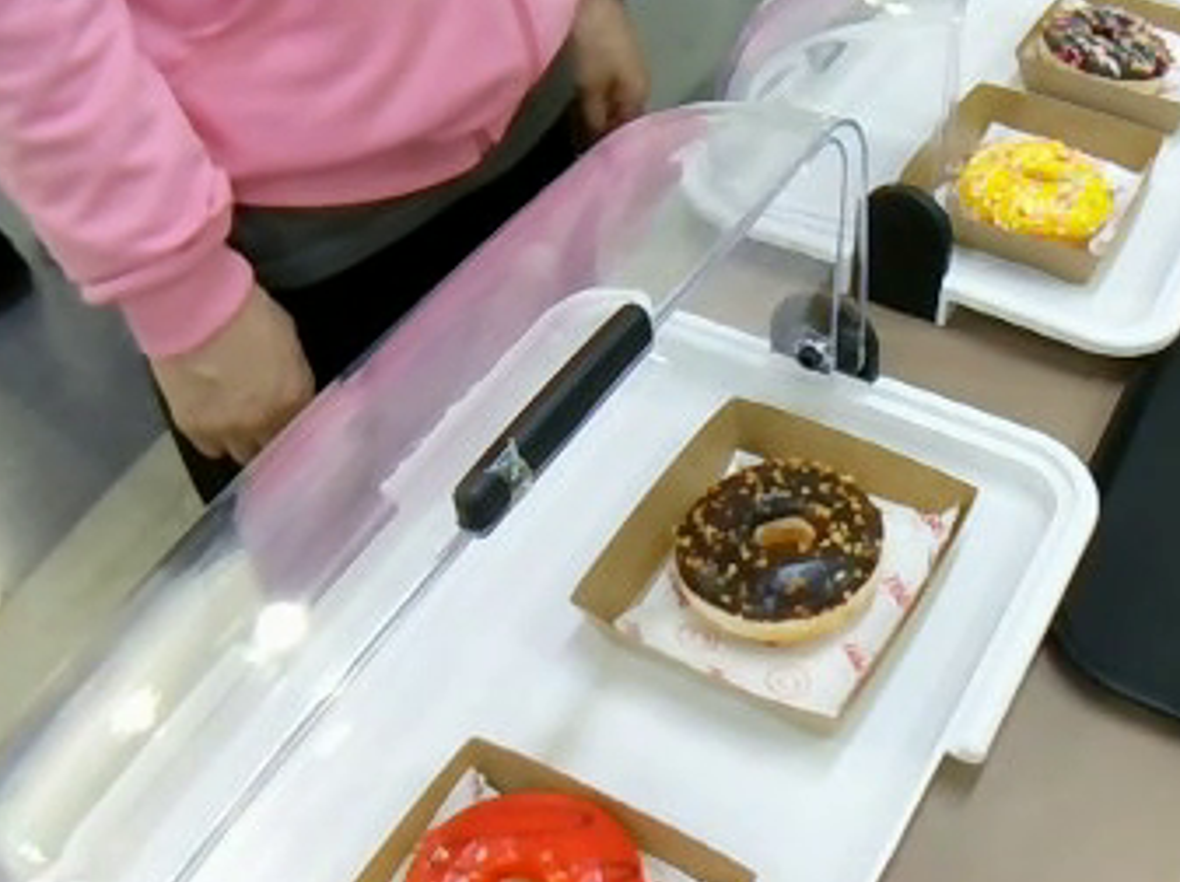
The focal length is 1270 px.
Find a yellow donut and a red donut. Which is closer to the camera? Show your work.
Yellow donut: at (1031, 187), depth ≈ 72.0 cm
Red donut: at (540, 855), depth ≈ 44.9 cm
Depths: 44.9 < 72.0
Answer: red donut
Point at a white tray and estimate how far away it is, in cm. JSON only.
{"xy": [495, 659], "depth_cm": 54.7}
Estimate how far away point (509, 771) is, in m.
0.49
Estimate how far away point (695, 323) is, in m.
0.67
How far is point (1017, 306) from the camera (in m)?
0.67
